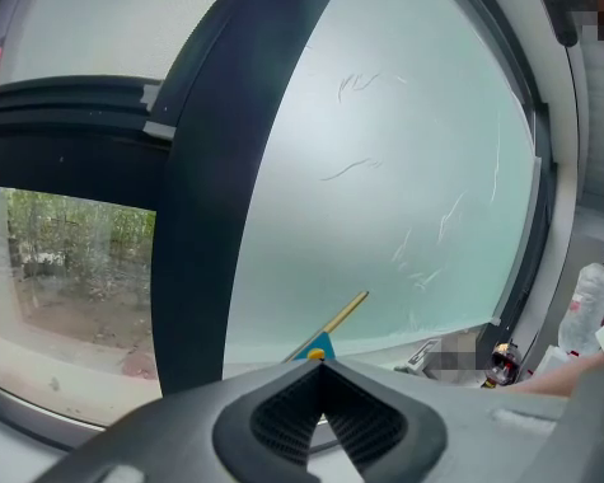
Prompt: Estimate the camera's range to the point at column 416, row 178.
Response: about 36.9 cm

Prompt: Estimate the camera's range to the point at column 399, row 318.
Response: about 45.4 cm

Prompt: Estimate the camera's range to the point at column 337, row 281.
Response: about 35.3 cm

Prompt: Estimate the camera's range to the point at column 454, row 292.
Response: about 55.0 cm

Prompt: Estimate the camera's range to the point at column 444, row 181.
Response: about 40.6 cm

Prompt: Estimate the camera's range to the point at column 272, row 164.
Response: about 27.1 cm

